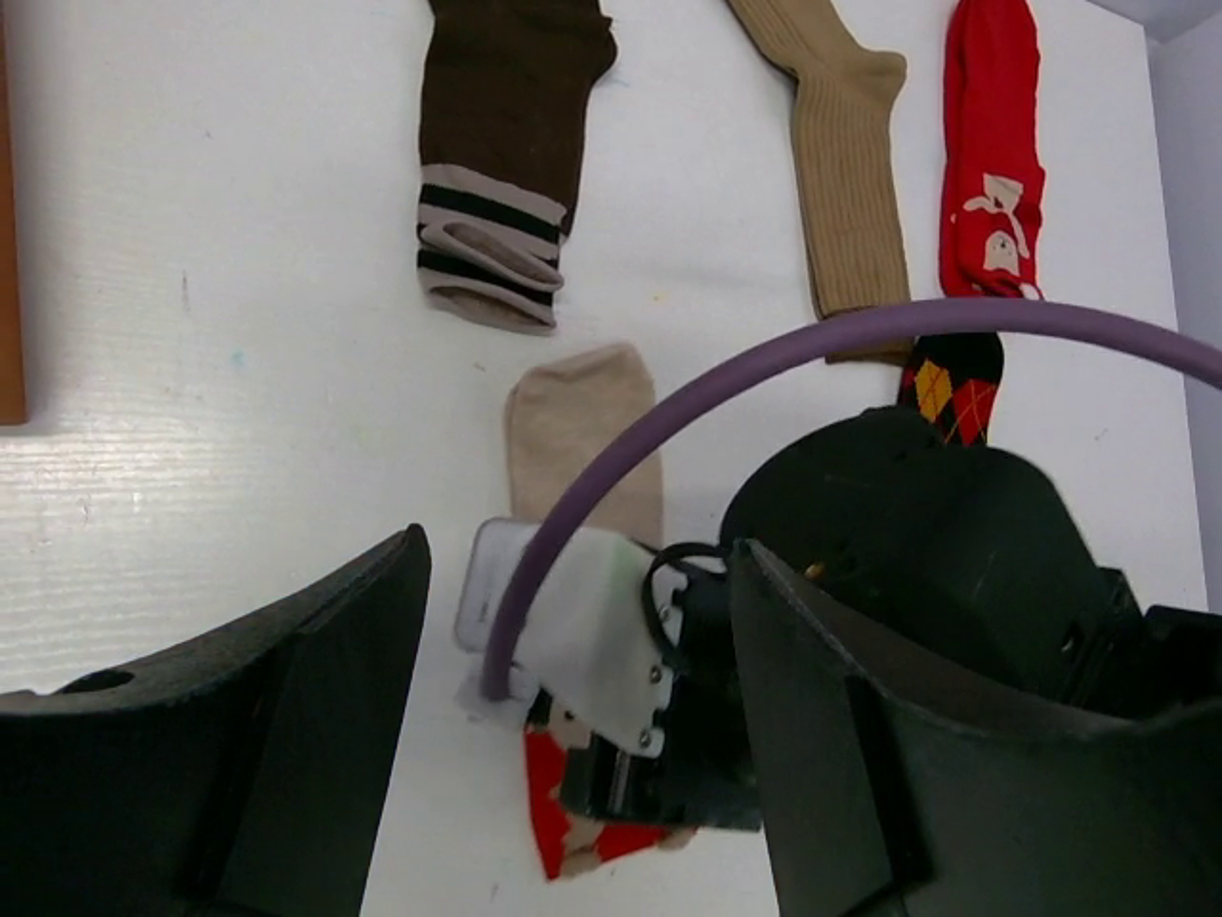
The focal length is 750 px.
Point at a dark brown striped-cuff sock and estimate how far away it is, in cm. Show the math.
Location: (516, 67)
Edges: (420, 151), (579, 168)
Size in pixels = √((579 - 420)² + (168 - 151)²) = 160 px
True size ≈ 8.0 cm
Distance = focal length · true size / size in pixels = 750 · 8.0 / 160 = 37.5 cm
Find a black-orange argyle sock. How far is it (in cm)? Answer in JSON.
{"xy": [951, 373], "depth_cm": 47.7}
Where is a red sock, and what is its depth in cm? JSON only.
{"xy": [995, 176], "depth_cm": 51.7}
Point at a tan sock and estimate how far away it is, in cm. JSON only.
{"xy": [850, 85], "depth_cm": 46.5}
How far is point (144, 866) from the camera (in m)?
0.065
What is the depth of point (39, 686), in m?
0.274
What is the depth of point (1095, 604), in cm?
16.0
